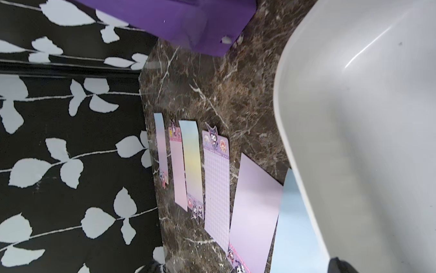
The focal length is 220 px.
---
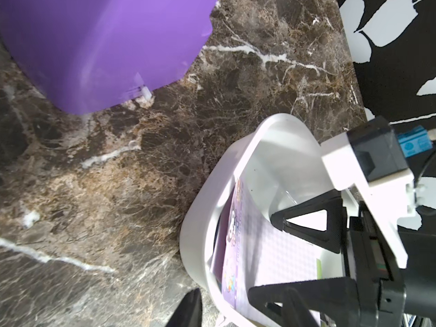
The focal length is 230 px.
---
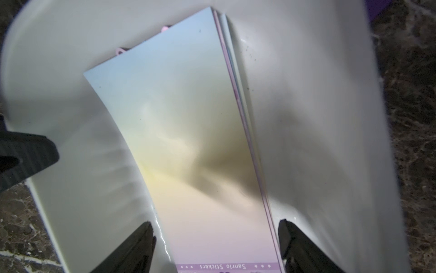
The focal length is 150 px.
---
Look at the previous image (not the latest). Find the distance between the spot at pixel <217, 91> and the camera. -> It's roughly 9.7 in from the lens.
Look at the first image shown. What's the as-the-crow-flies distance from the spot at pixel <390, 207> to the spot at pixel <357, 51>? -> It comes to 4.6 in.
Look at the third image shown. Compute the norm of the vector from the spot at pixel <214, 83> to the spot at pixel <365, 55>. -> Best guess: 4.9 in.
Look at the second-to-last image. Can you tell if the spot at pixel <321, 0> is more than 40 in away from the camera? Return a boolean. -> False
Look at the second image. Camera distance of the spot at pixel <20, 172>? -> About 6.0 in.
